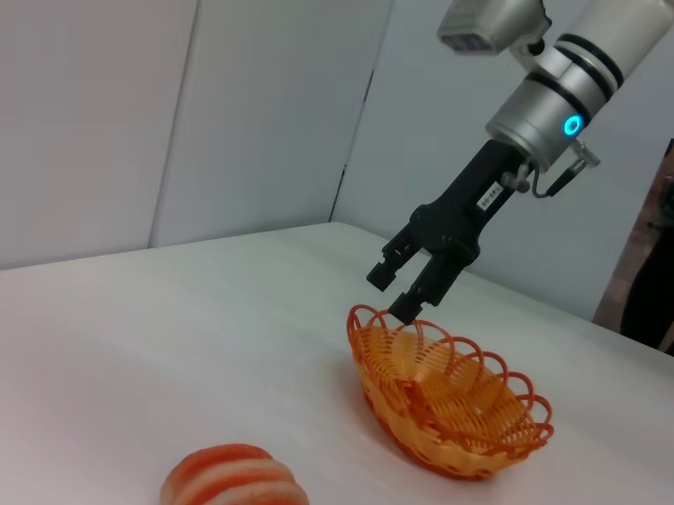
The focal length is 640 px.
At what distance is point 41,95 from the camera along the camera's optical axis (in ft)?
1.51

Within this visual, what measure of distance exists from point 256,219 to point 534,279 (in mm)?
369

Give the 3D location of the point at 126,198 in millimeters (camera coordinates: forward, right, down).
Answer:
(572, -180, -51)

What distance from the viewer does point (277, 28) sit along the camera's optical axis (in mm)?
670

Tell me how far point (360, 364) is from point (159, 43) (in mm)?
316

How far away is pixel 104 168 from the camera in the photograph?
53.6 centimetres

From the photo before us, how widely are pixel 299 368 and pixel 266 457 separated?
176 millimetres

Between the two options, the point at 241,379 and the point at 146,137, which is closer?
the point at 241,379

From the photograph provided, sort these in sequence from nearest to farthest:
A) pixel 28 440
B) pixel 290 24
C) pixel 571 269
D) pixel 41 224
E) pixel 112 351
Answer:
1. pixel 28 440
2. pixel 112 351
3. pixel 41 224
4. pixel 290 24
5. pixel 571 269

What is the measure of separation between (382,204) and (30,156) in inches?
21.40

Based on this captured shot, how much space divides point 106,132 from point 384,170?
47.3 centimetres

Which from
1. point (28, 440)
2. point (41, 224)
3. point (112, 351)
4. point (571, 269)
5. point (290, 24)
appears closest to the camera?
point (28, 440)

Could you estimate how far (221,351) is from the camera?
0.46 metres

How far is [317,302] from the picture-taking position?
1.993 ft

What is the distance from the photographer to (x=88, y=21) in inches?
18.53

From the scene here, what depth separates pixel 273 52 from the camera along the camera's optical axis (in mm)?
677

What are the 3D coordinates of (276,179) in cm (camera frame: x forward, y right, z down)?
(78.0, -6.5, -9.3)

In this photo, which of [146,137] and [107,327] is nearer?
[107,327]

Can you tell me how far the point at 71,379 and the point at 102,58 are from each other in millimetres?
252

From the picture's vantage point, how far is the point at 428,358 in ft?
1.61

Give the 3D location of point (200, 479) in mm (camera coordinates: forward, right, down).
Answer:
(269, -54, 93)

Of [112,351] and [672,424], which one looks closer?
[112,351]

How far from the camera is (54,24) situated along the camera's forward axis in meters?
0.45
